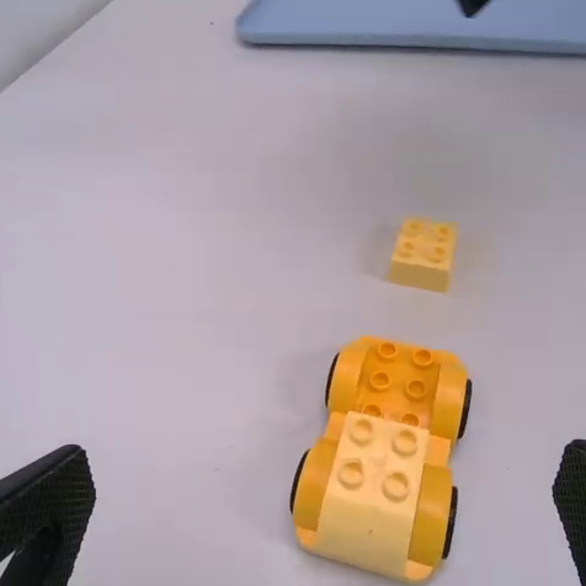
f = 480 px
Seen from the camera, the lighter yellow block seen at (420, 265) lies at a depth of 26 centimeters.
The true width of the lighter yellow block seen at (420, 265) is 3 centimeters.
